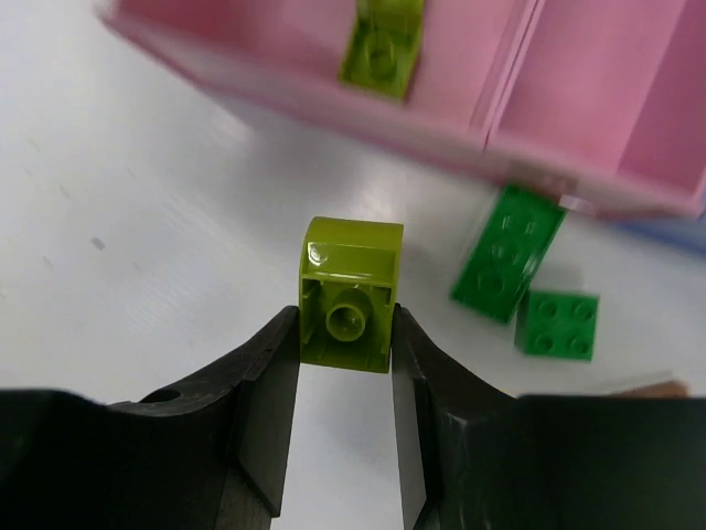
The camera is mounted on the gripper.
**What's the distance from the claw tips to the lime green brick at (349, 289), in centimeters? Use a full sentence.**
From the fingertips, the distance to the lime green brick at (349, 289) comes to 1.6 cm.

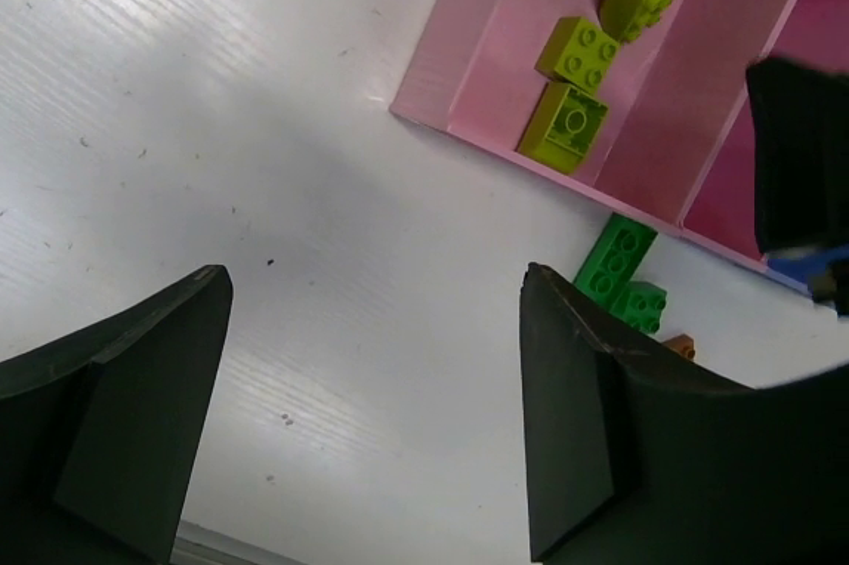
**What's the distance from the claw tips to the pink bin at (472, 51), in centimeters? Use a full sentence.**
From the fingertips, the distance to the pink bin at (472, 51) comes to 13.8 cm.

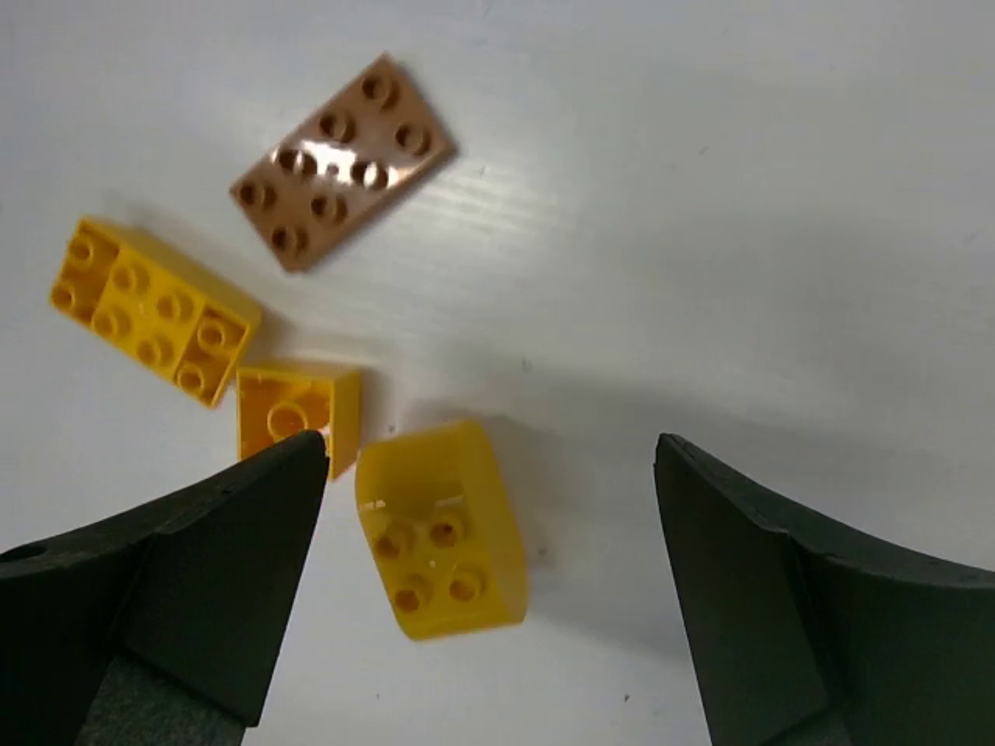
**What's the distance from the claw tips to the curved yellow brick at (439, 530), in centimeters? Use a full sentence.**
From the fingertips, the distance to the curved yellow brick at (439, 530) comes to 3.1 cm.

